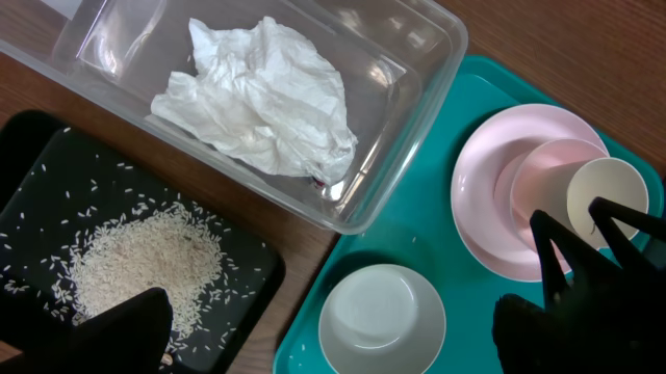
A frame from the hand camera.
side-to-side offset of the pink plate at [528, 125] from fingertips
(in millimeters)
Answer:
For the pink plate at [528, 125]: 208 millimeters to the right.
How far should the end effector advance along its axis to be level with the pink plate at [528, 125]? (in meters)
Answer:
0.283 meters along the approach axis.
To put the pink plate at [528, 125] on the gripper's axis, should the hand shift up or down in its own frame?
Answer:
For pointing at the pink plate at [528, 125], the required vertical shift in gripper coordinates is down.
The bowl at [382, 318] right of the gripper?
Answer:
yes
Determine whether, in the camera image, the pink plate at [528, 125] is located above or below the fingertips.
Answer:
The pink plate at [528, 125] appears above the fingertips in the camera image.
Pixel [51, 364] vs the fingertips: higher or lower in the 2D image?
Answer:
Pixel [51, 364] is lower in the 2D image.
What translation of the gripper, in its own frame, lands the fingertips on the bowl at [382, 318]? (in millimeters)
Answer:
The hand-frame displacement from the fingertips to the bowl at [382, 318] is 52 millimeters to the right, 211 millimeters down and 191 millimeters forward.
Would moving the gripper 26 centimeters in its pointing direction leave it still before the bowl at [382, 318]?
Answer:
no
